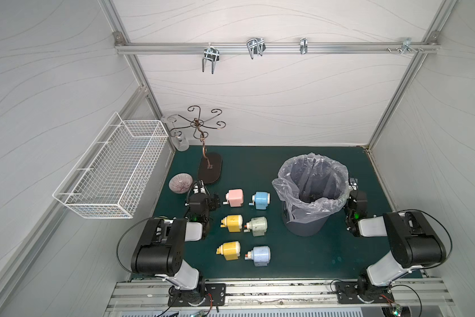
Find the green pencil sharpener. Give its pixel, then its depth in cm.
(258, 226), 83.4 cm
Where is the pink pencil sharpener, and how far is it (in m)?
(234, 197), 0.936 m
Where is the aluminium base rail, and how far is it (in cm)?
(124, 296), 76.0 cm
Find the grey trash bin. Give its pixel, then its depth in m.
(307, 227), 0.899 m
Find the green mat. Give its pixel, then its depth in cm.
(267, 211), 99.4 cm
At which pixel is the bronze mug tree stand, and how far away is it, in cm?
(210, 166), 111.5 cm
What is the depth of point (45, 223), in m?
0.510
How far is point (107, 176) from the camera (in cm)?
69.9
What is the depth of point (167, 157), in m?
1.218
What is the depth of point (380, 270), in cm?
60.6
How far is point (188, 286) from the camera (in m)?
0.606
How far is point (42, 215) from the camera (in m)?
0.524
